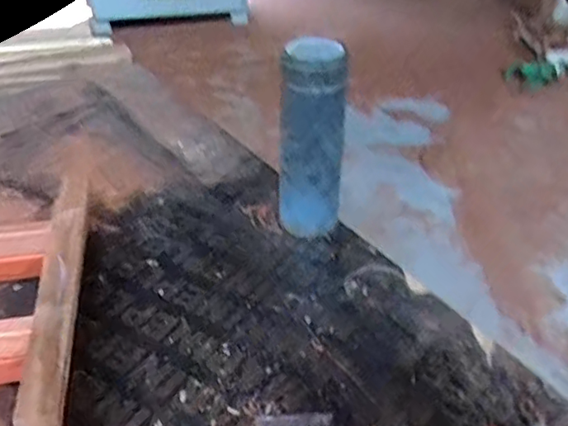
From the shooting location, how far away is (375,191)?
181.0 cm

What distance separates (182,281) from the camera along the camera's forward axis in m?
0.600

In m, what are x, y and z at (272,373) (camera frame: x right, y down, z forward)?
(-0.011, 0.142, 0.508)

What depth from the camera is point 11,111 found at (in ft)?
2.908

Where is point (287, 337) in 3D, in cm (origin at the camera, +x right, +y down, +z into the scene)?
(0.3, 11.7, 54.0)

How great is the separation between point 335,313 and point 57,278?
0.262 metres

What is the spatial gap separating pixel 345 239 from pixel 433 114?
155.2 cm

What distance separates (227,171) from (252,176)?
0.124 ft

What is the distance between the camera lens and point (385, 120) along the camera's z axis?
2.228 metres

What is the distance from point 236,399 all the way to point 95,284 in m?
0.208

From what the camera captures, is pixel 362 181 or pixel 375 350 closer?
pixel 375 350

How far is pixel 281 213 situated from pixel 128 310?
0.207 m

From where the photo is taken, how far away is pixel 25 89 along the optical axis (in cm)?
93.7

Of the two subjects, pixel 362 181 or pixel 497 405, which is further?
pixel 362 181

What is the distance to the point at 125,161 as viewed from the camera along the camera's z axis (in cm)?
78.0

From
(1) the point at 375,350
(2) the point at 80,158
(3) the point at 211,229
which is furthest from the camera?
(2) the point at 80,158

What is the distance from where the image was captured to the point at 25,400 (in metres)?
0.420

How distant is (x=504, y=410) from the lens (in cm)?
48.1

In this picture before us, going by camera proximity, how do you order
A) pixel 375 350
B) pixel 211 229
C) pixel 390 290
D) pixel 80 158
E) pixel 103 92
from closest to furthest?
pixel 375 350
pixel 390 290
pixel 211 229
pixel 80 158
pixel 103 92

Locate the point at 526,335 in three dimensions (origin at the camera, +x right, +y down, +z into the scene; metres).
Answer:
(0.593, 0.300, 1.406)

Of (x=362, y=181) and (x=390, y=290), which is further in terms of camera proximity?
(x=362, y=181)

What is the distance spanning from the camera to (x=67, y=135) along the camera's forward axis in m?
0.840

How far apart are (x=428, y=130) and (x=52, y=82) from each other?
149.0 centimetres
